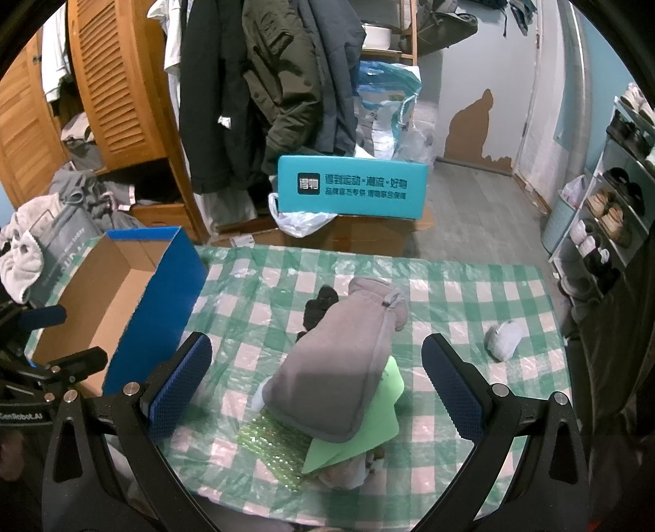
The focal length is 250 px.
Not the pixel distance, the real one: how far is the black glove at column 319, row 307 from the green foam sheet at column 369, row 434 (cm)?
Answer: 16.7 centimeters.
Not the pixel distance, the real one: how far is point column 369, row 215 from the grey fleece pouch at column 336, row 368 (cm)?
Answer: 41.6 centimeters.
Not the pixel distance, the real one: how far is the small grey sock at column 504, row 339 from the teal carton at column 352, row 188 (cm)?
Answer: 43.0 centimeters.
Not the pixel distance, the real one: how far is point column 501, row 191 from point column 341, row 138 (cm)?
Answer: 131.2 centimeters.
